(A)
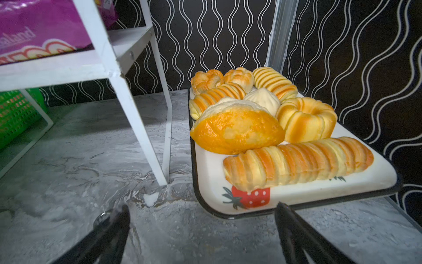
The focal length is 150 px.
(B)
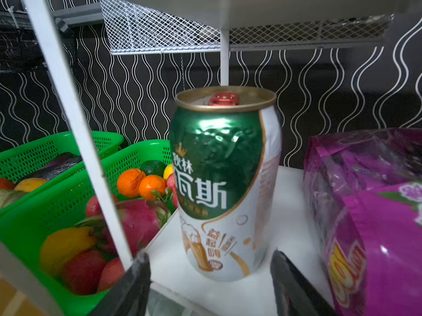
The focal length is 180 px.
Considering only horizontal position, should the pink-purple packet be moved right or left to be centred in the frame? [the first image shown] right
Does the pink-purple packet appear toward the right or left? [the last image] right
